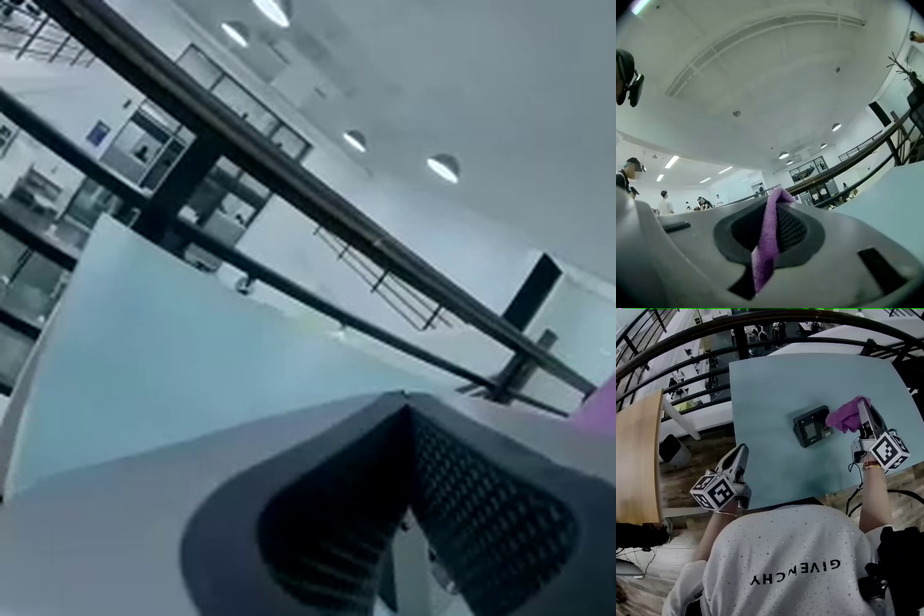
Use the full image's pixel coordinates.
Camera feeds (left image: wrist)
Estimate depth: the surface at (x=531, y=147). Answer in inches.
Maybe 150.5 in.

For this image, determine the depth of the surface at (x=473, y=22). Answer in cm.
I'd say 278.6 cm.

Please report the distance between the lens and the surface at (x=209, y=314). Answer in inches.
Approximately 24.3 in.

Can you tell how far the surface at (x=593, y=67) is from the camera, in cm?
Close to 233.2 cm.

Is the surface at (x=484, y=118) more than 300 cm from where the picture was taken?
yes

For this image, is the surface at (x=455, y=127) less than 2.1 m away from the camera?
no

